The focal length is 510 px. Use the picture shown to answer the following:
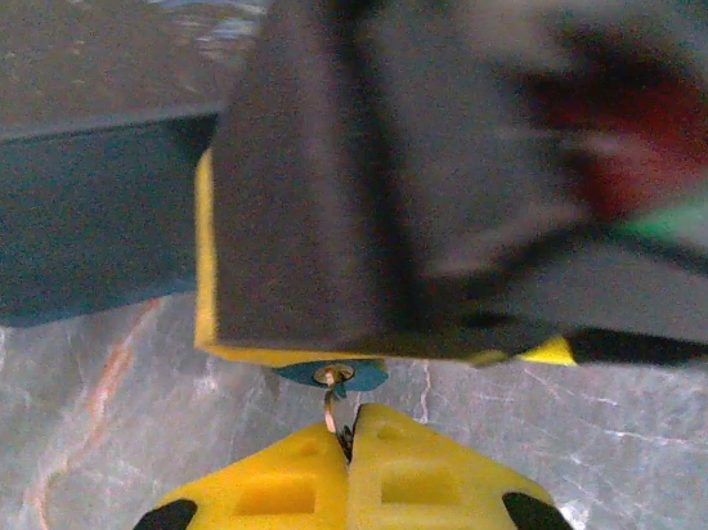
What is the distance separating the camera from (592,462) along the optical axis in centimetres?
15.2

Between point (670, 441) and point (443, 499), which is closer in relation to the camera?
point (443, 499)

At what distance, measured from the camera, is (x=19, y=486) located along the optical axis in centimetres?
12.1

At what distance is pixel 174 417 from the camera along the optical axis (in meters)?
0.136

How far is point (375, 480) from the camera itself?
2.71 inches

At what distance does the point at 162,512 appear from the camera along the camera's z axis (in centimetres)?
6.3

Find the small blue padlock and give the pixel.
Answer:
(304, 374)

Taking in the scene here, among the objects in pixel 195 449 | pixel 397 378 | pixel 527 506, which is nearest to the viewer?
pixel 527 506

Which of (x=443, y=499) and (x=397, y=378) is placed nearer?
(x=443, y=499)

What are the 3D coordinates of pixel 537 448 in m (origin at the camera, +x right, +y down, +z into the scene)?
(0.054, 0.054, 0.151)

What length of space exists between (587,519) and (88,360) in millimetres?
146

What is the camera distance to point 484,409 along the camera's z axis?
0.504 ft

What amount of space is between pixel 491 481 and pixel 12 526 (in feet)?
0.374

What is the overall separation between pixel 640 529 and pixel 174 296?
0.150m

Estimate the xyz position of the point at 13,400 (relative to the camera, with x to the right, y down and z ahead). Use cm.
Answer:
(-8.9, 3.5, 13.0)

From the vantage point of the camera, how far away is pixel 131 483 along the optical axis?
12.6 centimetres

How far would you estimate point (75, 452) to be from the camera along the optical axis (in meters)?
0.127

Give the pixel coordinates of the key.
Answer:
(328,411)

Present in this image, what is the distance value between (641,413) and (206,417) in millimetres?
134
